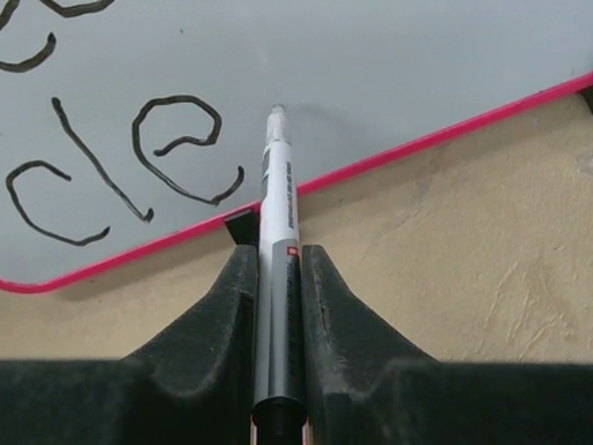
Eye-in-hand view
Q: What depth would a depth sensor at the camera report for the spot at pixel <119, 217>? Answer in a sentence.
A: The image puts the spot at pixel <119, 217> at a depth of 24.1 centimetres.
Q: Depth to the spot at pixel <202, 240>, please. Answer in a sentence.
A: From the viewpoint of this photo, the spot at pixel <202, 240> is 27.5 centimetres away.
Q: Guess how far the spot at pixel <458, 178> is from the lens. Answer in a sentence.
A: From the viewpoint of this photo, the spot at pixel <458, 178> is 25.6 centimetres away.
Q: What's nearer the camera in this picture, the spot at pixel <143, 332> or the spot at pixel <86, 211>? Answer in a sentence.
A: Comparing the spot at pixel <143, 332> with the spot at pixel <86, 211>, the nearer to the camera is the spot at pixel <86, 211>.
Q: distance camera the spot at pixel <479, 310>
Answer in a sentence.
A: In this image, the depth of the spot at pixel <479, 310> is roughly 24.4 centimetres.
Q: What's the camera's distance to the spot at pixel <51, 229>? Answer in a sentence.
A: Along the camera's viewing axis, the spot at pixel <51, 229> is 24.0 centimetres out.
